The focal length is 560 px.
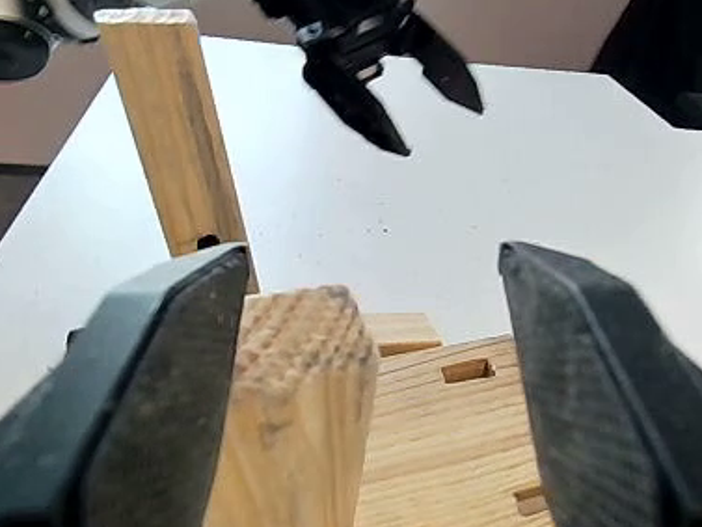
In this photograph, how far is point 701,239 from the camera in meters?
0.51

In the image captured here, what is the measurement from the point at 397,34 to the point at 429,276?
190 mm

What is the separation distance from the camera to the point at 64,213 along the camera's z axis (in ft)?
1.57

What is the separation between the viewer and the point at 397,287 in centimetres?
43.5

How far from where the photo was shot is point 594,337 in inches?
2.60

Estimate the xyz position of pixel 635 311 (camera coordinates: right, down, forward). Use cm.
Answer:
(3.6, 0.6, 6.9)

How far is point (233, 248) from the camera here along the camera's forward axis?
0.327 ft

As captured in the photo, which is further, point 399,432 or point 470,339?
point 470,339

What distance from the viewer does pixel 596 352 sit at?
65mm

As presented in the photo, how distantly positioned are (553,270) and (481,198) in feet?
1.55

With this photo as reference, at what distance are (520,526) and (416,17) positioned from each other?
0.938ft

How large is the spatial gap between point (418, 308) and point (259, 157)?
25.1cm

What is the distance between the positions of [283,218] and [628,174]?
15.31 inches

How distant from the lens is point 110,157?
0.55m

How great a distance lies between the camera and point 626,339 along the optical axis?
6.5cm

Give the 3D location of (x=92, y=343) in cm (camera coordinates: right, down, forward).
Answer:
(-3.0, 0.9, 6.9)

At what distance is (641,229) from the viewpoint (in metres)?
0.52

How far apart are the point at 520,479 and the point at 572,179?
15.17 inches

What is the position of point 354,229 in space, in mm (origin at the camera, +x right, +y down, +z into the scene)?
(3, -29, 489)
